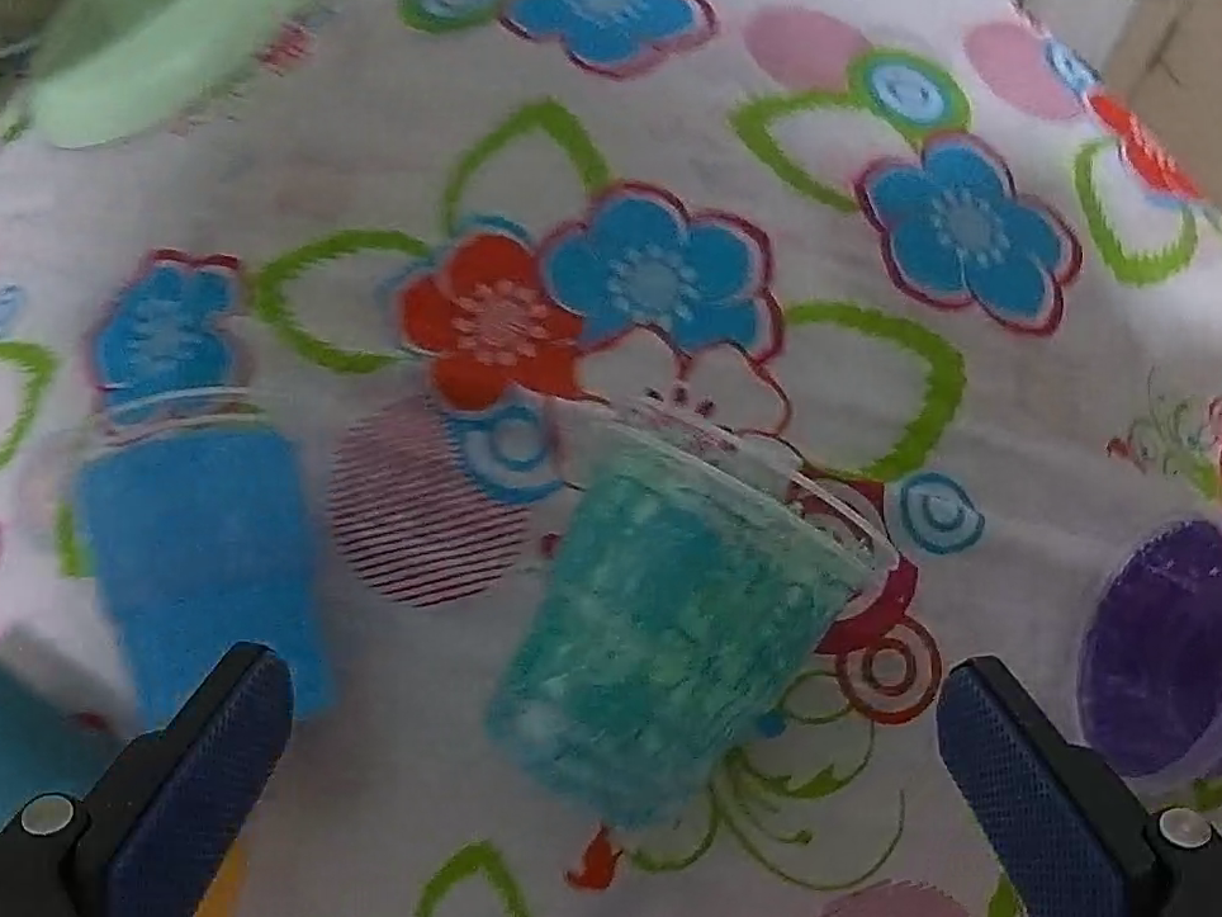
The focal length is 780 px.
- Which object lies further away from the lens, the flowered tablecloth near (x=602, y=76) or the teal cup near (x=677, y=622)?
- Of the flowered tablecloth near (x=602, y=76) and the teal cup near (x=677, y=622), the more distant from the viewpoint is the flowered tablecloth.
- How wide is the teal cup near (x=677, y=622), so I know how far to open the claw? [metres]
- The teal cup near (x=677, y=622) has a width of 0.059 m.
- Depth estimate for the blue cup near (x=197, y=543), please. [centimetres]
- The blue cup near (x=197, y=543) lies at roughly 16.0 cm from the camera.
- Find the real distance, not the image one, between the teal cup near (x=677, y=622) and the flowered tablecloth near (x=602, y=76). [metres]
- A straight line from the teal cup near (x=677, y=622) to the flowered tablecloth near (x=602, y=76) would be 0.215 m long.
